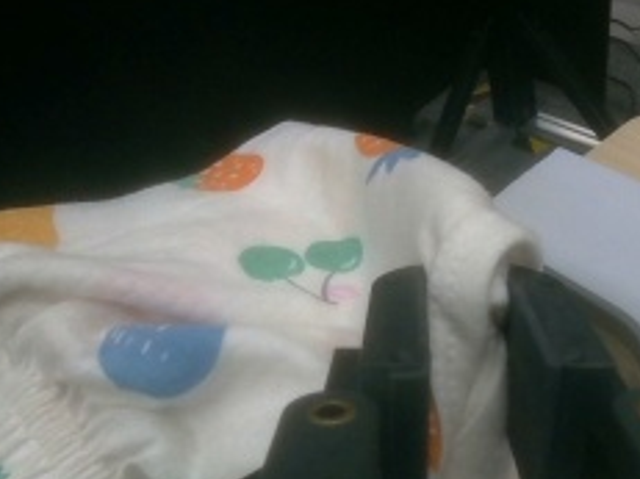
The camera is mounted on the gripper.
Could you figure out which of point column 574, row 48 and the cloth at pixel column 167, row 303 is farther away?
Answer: point column 574, row 48
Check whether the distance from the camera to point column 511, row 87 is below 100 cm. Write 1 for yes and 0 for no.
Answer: 0
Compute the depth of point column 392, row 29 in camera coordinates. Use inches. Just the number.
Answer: 47.4
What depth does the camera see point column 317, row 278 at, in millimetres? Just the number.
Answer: 128
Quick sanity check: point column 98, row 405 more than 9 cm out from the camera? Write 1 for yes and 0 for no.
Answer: 1
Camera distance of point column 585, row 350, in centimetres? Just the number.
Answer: 6.9
